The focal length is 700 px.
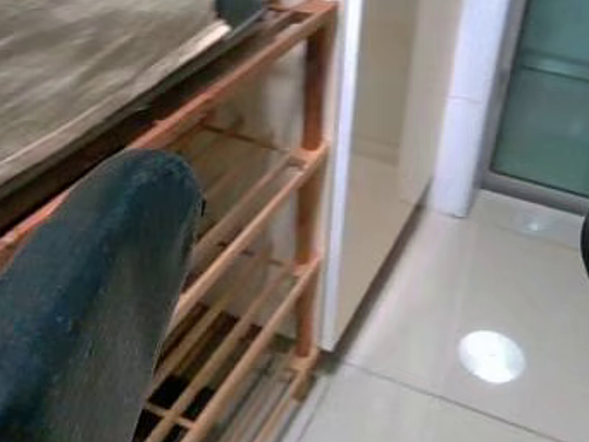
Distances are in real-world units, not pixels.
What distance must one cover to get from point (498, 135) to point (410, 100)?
0.381 meters

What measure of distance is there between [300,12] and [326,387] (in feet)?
1.794

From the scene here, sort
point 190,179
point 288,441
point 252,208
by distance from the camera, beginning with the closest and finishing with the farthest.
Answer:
point 190,179 → point 252,208 → point 288,441

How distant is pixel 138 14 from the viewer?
442 mm

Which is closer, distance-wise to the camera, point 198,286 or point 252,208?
point 198,286

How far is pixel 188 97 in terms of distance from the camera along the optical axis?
0.534 metres

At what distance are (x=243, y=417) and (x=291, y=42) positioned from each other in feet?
1.631

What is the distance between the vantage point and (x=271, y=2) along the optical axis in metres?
0.706

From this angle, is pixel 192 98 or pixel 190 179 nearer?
pixel 190 179

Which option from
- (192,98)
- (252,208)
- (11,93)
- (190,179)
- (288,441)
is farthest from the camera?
(288,441)

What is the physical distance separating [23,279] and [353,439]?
93.9 centimetres

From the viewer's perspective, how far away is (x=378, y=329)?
1075mm

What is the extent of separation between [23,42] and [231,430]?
0.636 meters

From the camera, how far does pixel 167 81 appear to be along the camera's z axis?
1.641ft

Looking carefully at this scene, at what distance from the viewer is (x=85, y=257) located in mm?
71

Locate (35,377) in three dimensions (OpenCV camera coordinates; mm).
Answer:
(-21, 13, 61)

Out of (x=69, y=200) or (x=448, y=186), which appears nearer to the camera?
(x=69, y=200)

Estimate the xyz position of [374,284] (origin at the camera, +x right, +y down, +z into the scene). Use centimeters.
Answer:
(12.9, 9.9, 112.9)

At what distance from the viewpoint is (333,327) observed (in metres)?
0.965

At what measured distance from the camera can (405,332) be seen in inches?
42.28

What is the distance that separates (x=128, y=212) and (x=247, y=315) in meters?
0.712

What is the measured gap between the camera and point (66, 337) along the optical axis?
65 millimetres

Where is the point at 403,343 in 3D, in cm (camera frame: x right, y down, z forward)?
(16.4, 18.0, 105.7)
